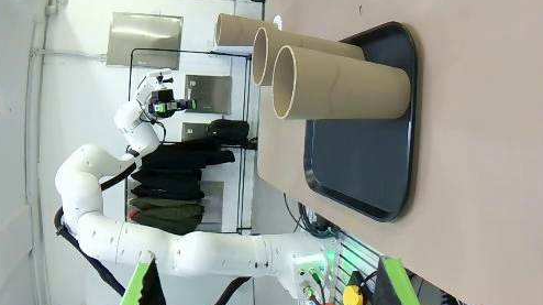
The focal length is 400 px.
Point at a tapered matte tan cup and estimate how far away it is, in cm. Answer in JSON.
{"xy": [318, 85], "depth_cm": 42.1}
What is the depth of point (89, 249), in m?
0.909
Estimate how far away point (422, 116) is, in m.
0.448
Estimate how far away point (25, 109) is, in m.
3.483
